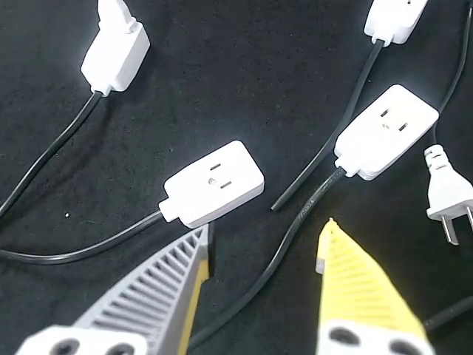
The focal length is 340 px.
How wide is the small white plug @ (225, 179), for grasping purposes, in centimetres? 3.3 centimetres
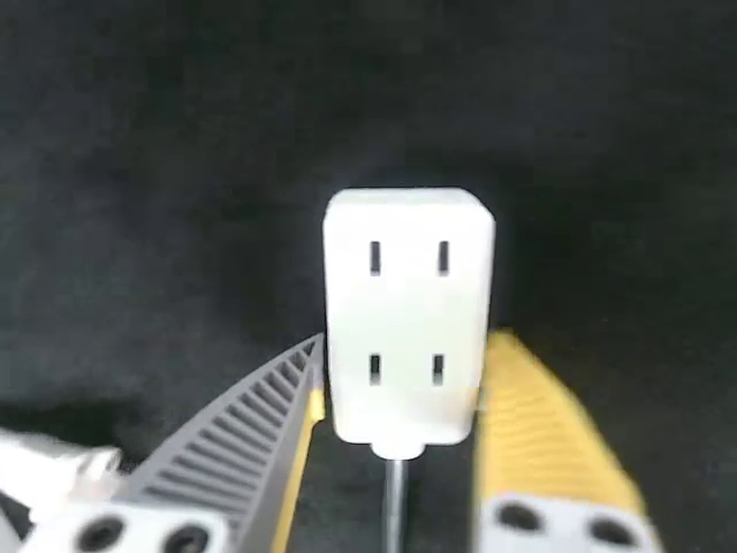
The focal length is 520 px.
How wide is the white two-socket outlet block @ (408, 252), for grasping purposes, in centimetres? 3.1 centimetres
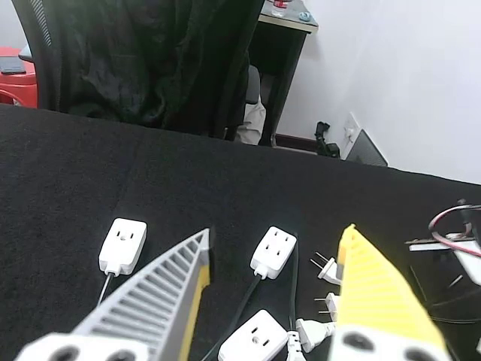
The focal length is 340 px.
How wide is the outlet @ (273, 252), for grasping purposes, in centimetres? 3.0 centimetres
